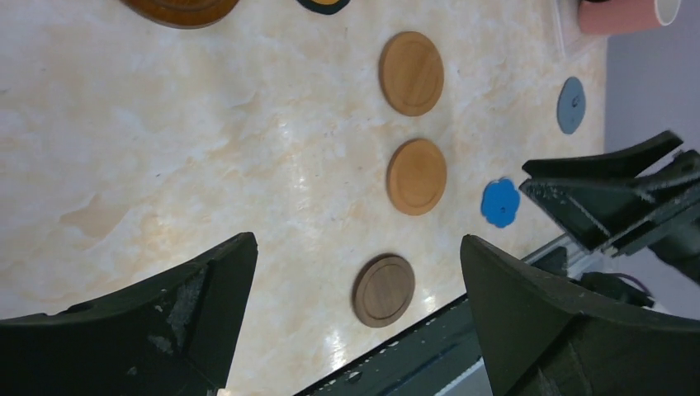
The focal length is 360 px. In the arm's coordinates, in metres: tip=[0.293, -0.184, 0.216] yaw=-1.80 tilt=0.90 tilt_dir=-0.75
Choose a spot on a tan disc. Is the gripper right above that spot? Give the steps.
Tan disc: at (416, 175)
Spot straight below the gripper: (237, 196)
Gap right in the image ~ 0.207 m
Gap up in the image ~ 0.012 m
Image right, in the arm's axes = (cos(yaw), sin(yaw)) = (cos(-1.80), sin(-1.80)) = (-0.227, -0.974)
Image up, in the arm's axes = (-sin(yaw), cos(yaw)) = (0.974, -0.227)
Move = gap right * image right + gap up * image up = 0.207 * (-0.227, -0.974) + 0.012 * (0.974, -0.227) = (-0.035, -0.204) m
Goal = tip + move = (0.293, -0.184) + (-0.035, -0.204) = (0.258, -0.388) m
Length of the move = sqrt((-0.035)**2 + (-0.204)**2) = 0.207 m
Lined up (within 0.02 m)? 0.207 >= 0.02, so no
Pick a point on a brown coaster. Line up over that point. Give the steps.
Brown coaster: at (412, 73)
Spot straight below the gripper: (237, 196)
Gap right in the image ~ 0.191 m
Gap up in the image ~ 0.126 m
Image right, in the arm's axes = (cos(yaw), sin(yaw)) = (cos(-1.80), sin(-1.80)) = (-0.227, -0.974)
Image up, in the arm's axes = (-sin(yaw), cos(yaw)) = (0.974, -0.227)
Move = gap right * image right + gap up * image up = 0.191 * (-0.227, -0.974) + 0.126 * (0.974, -0.227) = (0.079, -0.215) m
Goal = tip + move = (0.293, -0.184) + (0.079, -0.215) = (0.372, -0.399) m
Length of the move = sqrt(0.079**2 + (-0.215)**2) = 0.229 m
Already lined up (within 0.02 m)? 0.229 >= 0.02, so no
